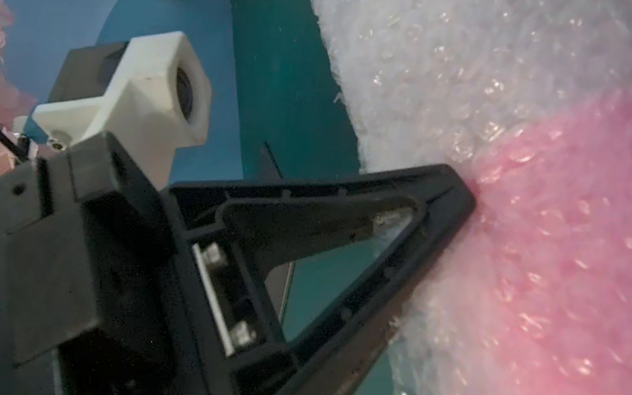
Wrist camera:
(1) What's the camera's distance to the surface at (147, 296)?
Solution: 117 mm
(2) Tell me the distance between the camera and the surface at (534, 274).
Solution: 121 mm
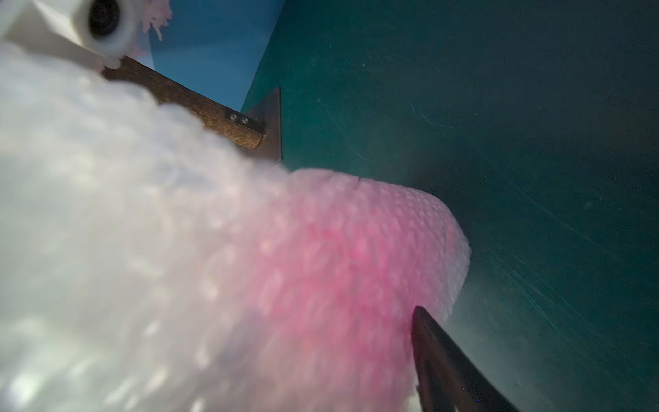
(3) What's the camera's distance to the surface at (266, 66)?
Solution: 498 mm
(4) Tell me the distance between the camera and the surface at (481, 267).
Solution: 205 mm
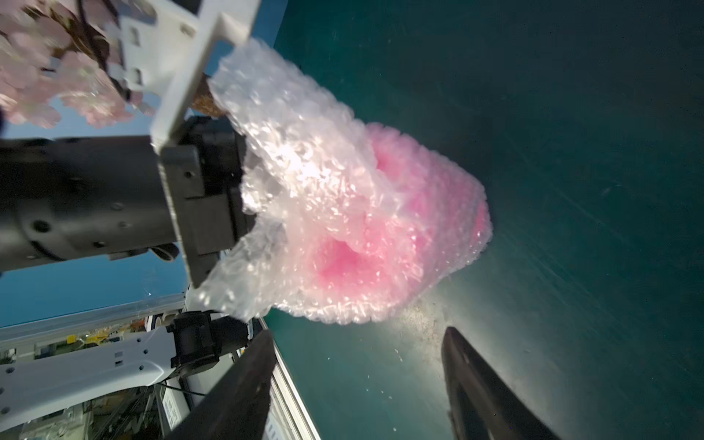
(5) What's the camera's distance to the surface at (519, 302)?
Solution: 216 mm
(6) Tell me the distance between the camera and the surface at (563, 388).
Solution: 195 mm
